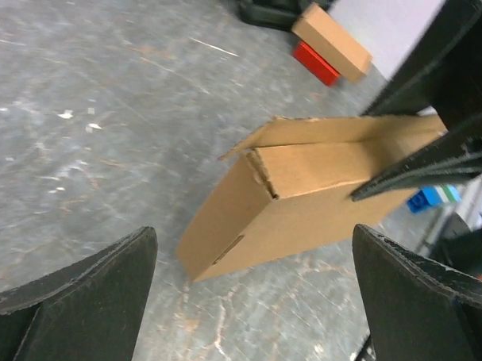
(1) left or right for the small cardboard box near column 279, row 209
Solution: right
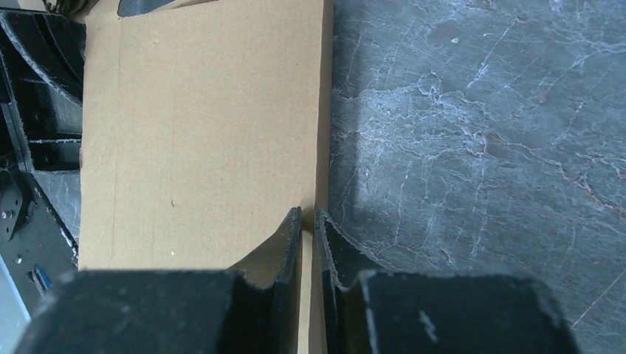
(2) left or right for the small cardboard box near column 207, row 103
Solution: left
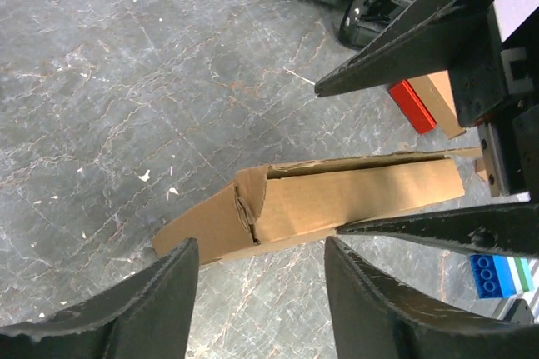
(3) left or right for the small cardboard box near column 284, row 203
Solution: right
